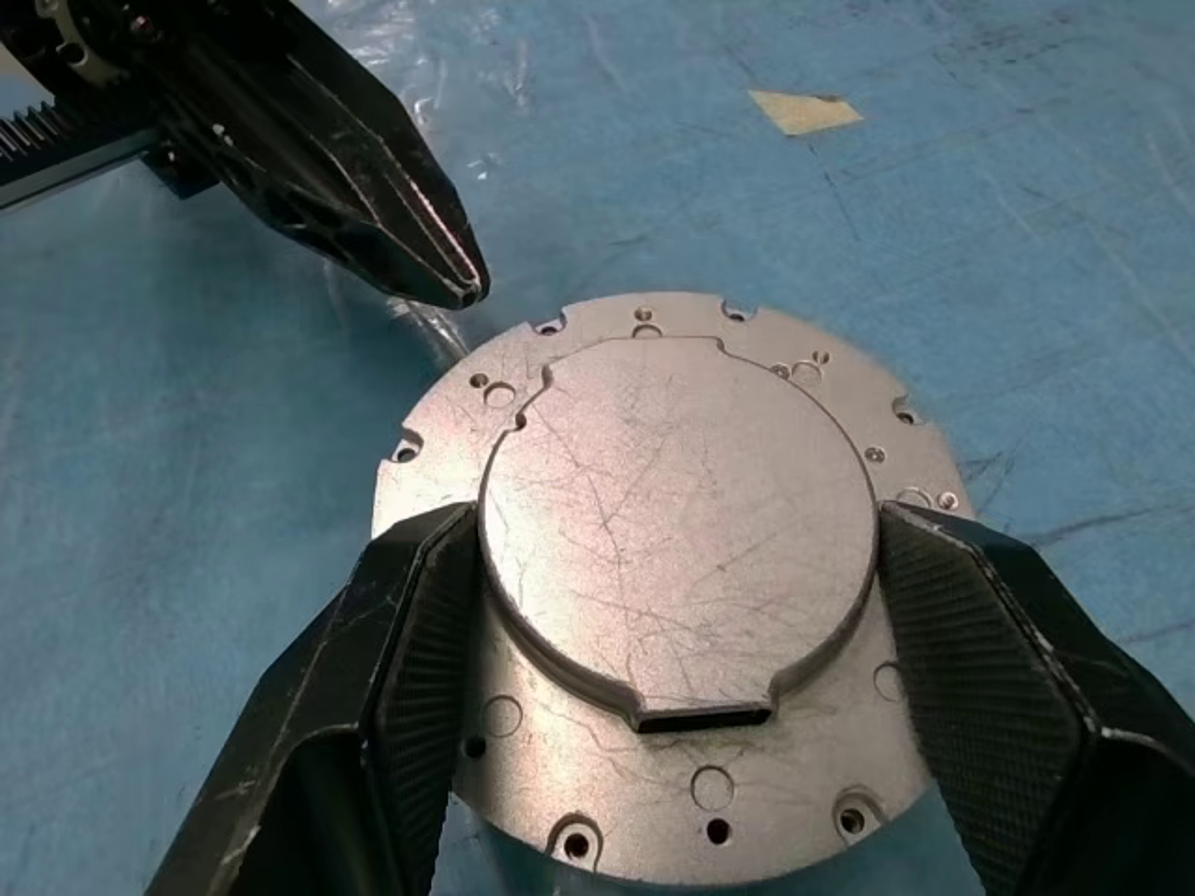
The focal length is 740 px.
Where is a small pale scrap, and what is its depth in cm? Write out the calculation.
Pixel: (794, 112)
Edge pixels: (766, 112), (861, 120)
Span in the image = √((861 − 766)² + (120 − 112)²) = 95 px
Actual span ≈ 2.8 cm
Distance = focal length × actual span ÷ span in the image = 740 × 2.8 ÷ 95 = 21.8 cm
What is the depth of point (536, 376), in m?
0.12
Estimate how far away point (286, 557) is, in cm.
14.4
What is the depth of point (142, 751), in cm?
12.4
